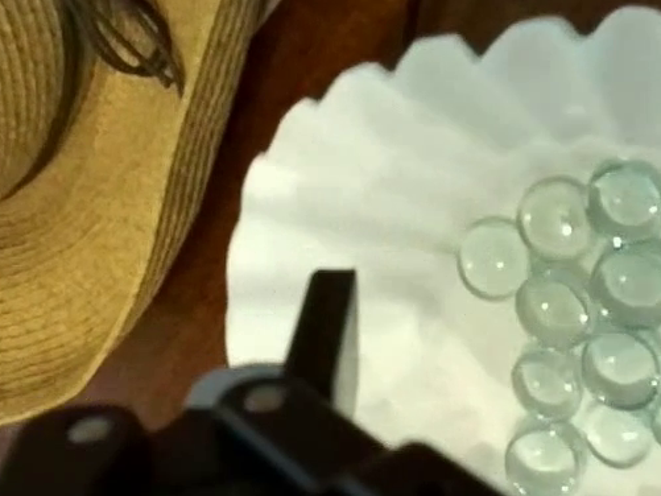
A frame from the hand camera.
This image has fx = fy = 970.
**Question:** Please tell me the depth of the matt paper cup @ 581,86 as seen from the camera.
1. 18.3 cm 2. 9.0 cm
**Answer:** 1. 18.3 cm

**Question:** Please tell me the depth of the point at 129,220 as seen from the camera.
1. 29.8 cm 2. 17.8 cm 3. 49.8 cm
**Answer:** 1. 29.8 cm

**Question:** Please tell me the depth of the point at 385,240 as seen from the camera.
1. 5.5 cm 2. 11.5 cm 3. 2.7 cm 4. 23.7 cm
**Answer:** 4. 23.7 cm

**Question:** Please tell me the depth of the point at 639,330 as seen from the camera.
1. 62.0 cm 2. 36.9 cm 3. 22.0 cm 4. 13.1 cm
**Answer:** 3. 22.0 cm

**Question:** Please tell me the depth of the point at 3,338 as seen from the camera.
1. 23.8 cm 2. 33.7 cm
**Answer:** 2. 33.7 cm

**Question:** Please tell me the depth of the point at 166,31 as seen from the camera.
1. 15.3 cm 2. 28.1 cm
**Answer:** 2. 28.1 cm

